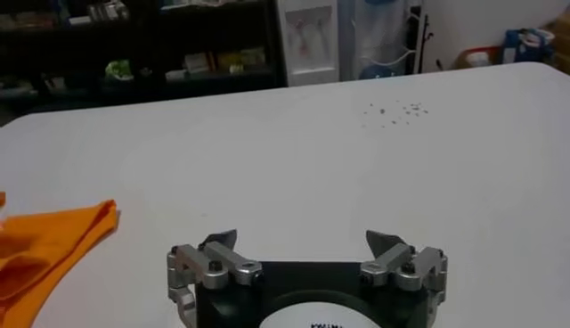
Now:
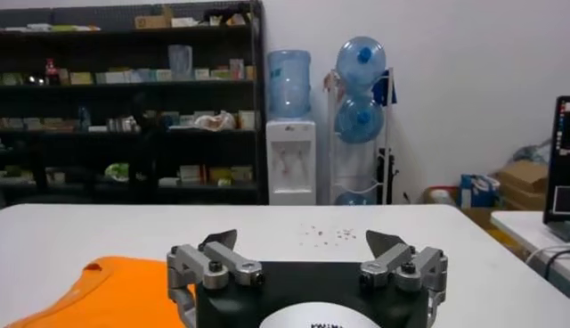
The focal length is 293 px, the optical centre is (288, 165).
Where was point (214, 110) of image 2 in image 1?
out of view
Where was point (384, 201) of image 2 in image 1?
[415, 71]
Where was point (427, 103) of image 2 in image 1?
out of view
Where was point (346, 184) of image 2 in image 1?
[371, 55]
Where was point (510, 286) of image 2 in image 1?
out of view
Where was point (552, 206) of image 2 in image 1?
out of view
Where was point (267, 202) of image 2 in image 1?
[285, 84]
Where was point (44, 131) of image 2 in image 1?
[21, 31]
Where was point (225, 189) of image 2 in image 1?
[238, 76]
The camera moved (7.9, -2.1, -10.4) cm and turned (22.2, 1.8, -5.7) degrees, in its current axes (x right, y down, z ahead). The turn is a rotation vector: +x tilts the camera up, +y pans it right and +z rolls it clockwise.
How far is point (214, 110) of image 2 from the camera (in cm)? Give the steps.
Same point in image 1: out of view, so can't triangulate
Estimated depth ≈ 210.2 cm
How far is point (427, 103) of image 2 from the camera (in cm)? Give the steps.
Same point in image 1: out of view, so can't triangulate
Estimated depth ≈ 202.2 cm
